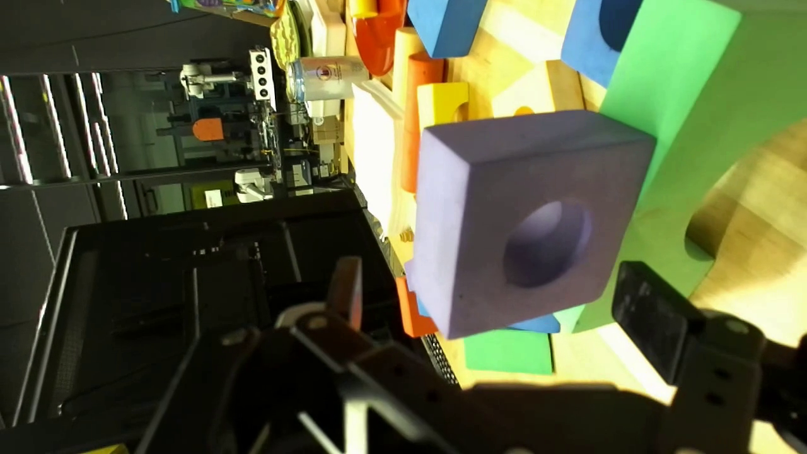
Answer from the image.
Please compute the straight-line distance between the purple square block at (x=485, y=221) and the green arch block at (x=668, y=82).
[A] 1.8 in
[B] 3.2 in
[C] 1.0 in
[B] 3.2 in

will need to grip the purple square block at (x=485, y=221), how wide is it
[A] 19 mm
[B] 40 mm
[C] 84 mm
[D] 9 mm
[C] 84 mm

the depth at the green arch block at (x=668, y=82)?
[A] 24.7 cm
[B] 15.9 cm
[B] 15.9 cm

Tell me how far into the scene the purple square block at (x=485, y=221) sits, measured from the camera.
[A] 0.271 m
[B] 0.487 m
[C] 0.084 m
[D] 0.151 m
[D] 0.151 m

